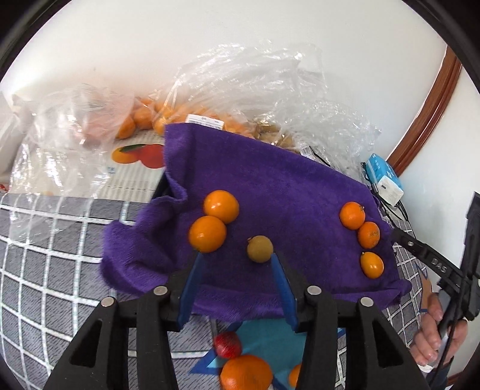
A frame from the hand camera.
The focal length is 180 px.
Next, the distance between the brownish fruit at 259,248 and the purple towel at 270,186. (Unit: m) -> 0.109
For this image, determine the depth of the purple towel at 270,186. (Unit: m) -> 0.246
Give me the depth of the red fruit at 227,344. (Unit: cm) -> 11.0
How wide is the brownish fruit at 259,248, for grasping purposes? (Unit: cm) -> 2.5
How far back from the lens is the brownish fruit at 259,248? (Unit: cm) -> 16.3
